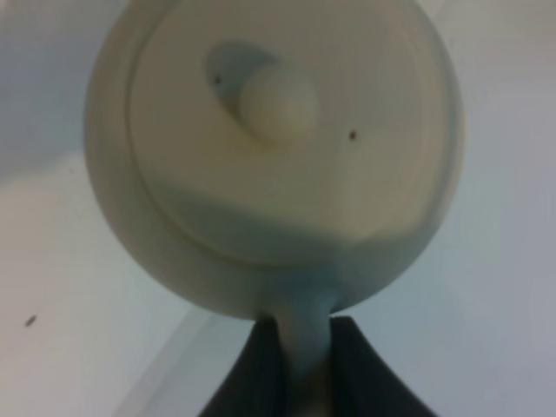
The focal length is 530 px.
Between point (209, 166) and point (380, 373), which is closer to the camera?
point (380, 373)

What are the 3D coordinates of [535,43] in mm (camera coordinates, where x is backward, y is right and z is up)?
(-454, 217, 141)

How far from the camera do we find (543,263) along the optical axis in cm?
47.7

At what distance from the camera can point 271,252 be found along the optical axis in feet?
0.507

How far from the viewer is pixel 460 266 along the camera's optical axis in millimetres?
475

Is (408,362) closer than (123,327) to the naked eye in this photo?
No

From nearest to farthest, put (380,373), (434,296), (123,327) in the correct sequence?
(380,373), (123,327), (434,296)

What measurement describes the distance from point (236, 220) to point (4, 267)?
14.7cm

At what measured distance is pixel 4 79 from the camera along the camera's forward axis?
0.186m

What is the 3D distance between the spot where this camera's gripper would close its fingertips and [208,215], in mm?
52

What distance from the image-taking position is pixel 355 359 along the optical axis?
95 millimetres

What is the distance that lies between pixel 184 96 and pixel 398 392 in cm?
11.2

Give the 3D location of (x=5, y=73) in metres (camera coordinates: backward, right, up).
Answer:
(-0.185, -0.095, 0.047)

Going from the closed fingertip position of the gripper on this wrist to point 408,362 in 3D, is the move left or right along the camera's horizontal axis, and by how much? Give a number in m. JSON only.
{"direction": "right", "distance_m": 0.115}

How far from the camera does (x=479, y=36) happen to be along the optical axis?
17.68 inches

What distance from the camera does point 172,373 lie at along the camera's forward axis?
53.6 cm

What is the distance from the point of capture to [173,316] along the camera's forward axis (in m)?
0.458

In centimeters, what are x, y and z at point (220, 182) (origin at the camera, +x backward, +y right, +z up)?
(-15.8, -1.8, 0.8)

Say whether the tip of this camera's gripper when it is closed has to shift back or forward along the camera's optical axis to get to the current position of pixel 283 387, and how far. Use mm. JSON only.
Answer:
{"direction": "back", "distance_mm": 18}

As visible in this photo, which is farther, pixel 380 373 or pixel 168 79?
pixel 168 79

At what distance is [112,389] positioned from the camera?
0.450 m

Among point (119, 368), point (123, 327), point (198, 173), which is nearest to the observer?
point (198, 173)

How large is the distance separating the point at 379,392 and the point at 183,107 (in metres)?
0.109

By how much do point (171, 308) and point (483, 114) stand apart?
1.021ft

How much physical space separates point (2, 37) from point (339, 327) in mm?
147

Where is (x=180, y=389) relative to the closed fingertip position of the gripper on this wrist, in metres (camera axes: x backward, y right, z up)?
(-0.417, -0.103, -0.152)

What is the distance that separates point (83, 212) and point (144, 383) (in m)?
0.289
